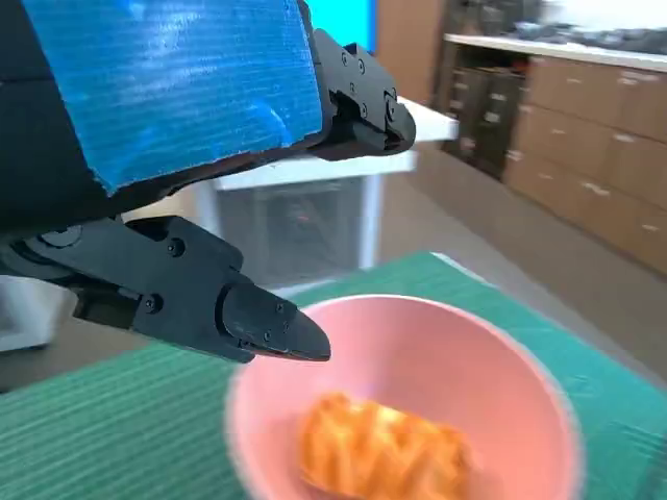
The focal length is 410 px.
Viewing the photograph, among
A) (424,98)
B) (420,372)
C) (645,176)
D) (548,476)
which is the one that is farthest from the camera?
(424,98)

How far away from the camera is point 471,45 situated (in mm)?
2971

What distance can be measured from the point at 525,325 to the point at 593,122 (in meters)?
2.19

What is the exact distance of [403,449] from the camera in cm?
25.7

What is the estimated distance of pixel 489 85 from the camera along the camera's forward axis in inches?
111.73

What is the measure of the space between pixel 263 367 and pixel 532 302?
1671 mm

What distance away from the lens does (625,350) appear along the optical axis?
1.45m

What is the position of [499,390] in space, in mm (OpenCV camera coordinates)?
(118, 97, 285)

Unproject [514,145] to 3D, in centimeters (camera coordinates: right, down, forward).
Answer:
(119.8, -70.6, 267.3)

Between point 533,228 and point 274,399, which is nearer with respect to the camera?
point 274,399

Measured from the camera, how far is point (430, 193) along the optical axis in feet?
8.85

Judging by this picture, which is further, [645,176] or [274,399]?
[645,176]

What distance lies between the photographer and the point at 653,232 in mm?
1902

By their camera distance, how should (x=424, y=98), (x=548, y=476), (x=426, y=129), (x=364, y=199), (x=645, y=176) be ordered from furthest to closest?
(x=424, y=98) > (x=645, y=176) > (x=364, y=199) > (x=426, y=129) > (x=548, y=476)

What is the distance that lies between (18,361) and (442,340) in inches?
58.31

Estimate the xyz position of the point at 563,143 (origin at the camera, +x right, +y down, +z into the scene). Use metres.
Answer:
(1.321, -0.626, 2.318)

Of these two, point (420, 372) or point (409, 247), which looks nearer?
point (420, 372)

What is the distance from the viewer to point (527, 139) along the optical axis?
2.56 metres

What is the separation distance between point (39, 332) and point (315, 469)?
4.641 ft

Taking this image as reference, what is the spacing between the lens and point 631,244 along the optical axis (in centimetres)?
200.2

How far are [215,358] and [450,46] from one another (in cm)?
333.1

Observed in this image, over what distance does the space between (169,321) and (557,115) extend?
2.75 m

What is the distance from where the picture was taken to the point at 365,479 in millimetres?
252
